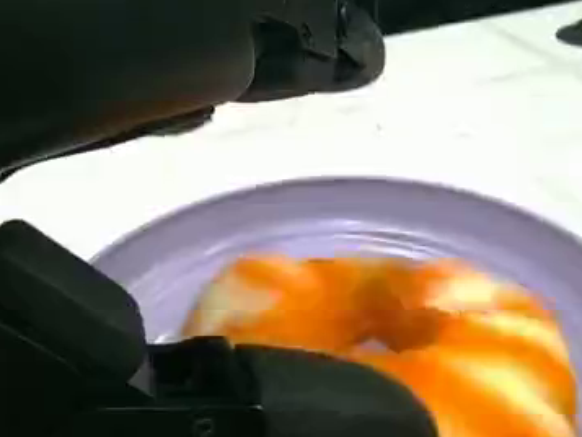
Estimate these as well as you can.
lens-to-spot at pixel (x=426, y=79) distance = 45.7 cm
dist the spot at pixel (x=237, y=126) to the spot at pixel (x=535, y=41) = 24.7 cm
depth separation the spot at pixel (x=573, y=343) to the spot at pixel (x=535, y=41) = 28.4 cm
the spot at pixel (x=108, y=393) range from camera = 8.9 cm
